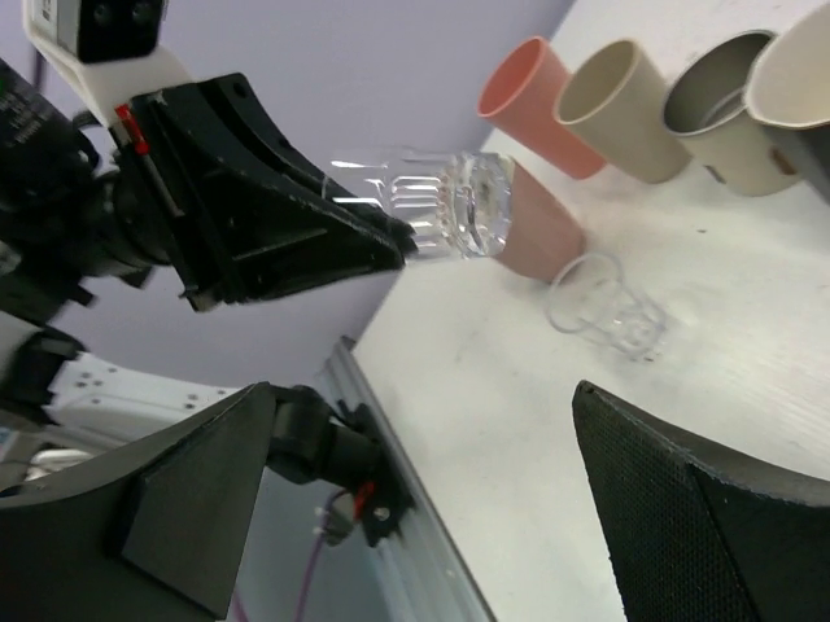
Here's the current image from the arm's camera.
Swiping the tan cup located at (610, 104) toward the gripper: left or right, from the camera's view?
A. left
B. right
A. left
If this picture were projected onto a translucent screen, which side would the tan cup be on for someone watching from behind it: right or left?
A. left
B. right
A. left
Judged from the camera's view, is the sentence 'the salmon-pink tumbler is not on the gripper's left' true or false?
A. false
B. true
B. true
